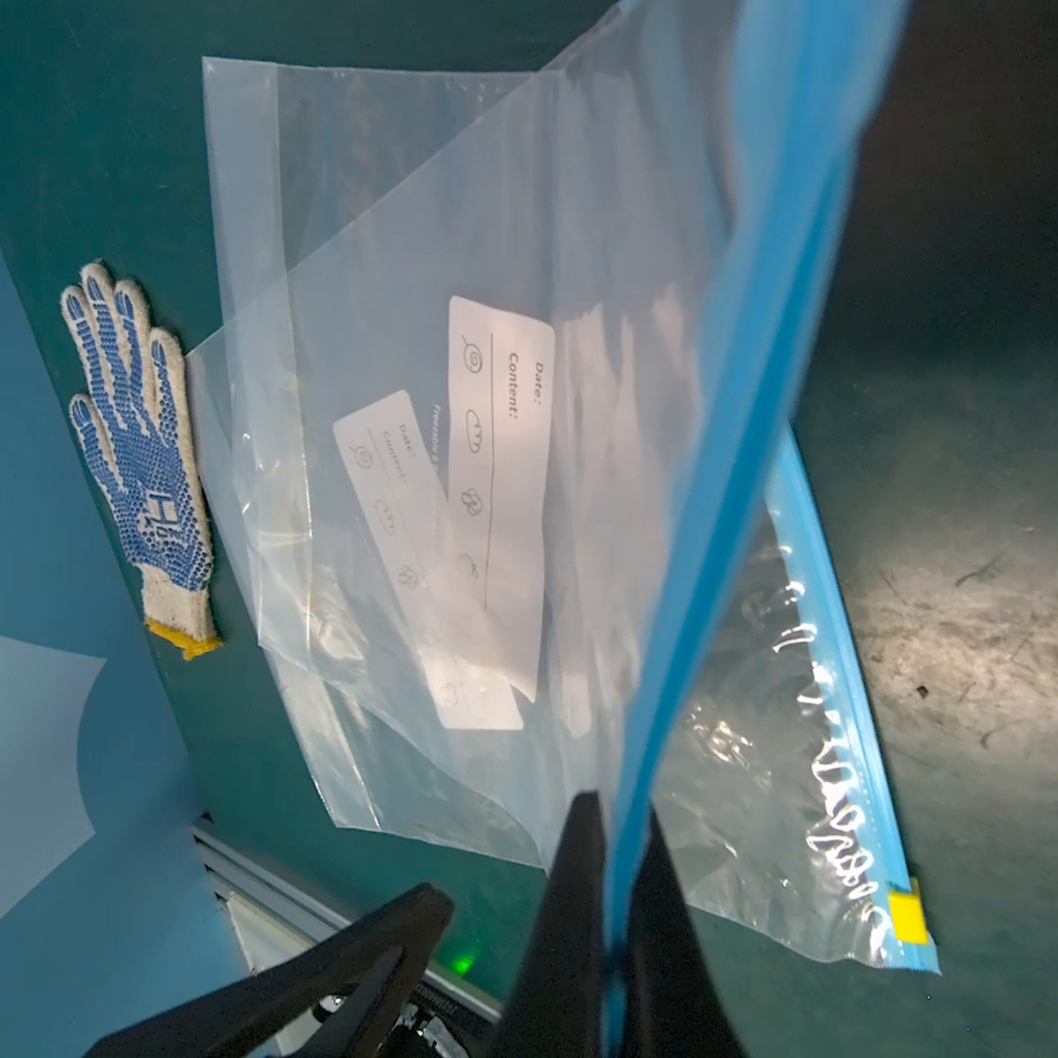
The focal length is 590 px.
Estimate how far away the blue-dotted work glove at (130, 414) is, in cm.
35.0
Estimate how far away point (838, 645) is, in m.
0.16
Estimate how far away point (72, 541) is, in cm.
46.2
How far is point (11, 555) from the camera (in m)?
0.44
